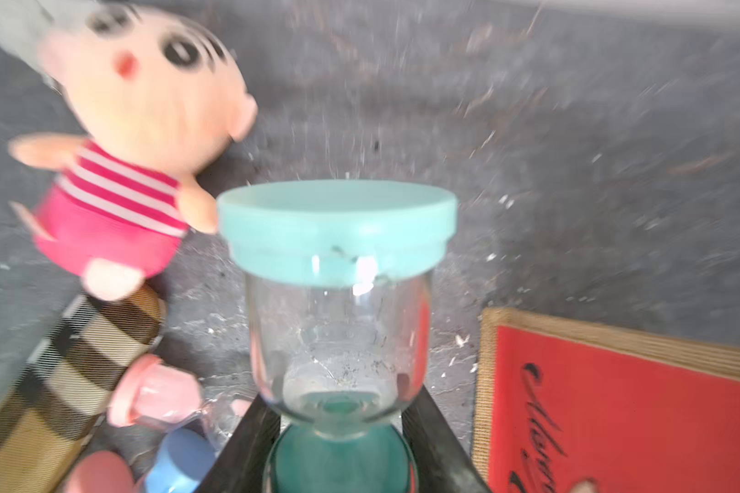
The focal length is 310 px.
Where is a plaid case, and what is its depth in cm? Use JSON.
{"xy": [34, 436], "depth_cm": 19.4}
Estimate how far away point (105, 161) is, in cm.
19.4
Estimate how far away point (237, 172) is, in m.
0.267
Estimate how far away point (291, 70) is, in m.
0.288
